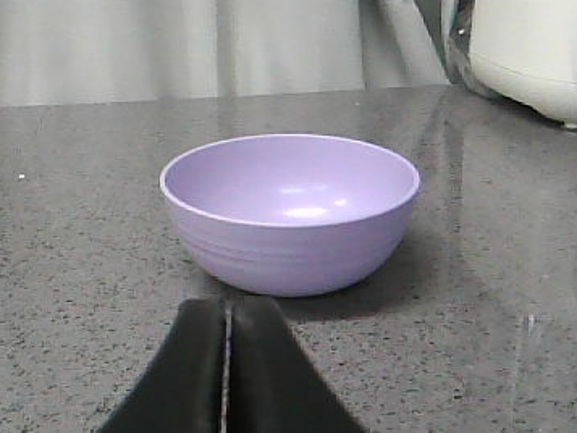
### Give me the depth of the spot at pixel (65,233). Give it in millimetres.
474

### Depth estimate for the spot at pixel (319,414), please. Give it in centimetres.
9

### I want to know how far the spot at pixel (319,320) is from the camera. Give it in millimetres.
383

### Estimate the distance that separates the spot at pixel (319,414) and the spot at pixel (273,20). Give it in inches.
28

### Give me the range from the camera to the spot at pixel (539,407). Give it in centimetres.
32

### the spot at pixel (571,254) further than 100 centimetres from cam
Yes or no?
No

